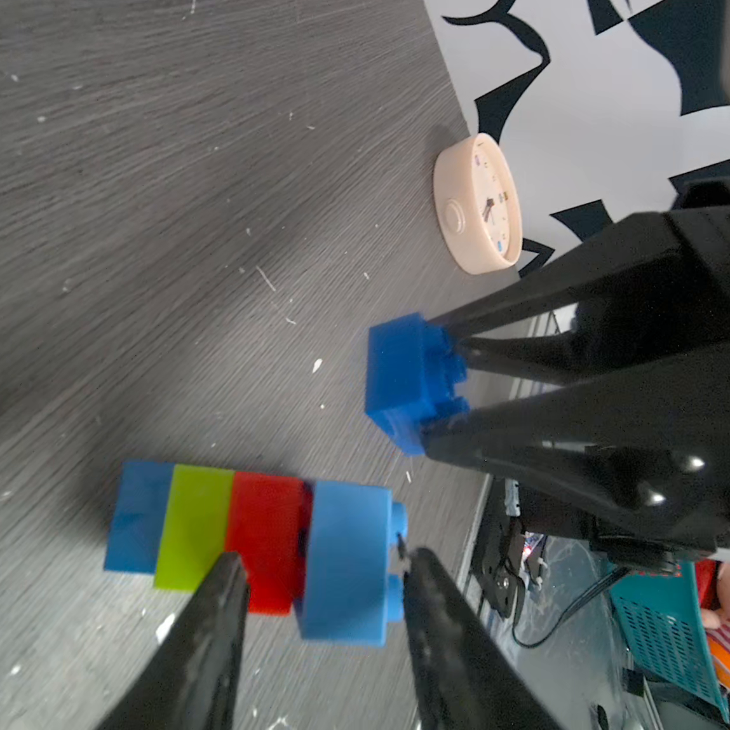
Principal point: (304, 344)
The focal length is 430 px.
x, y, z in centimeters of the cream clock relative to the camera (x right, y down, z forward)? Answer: (13.8, -12.5, 37.8)
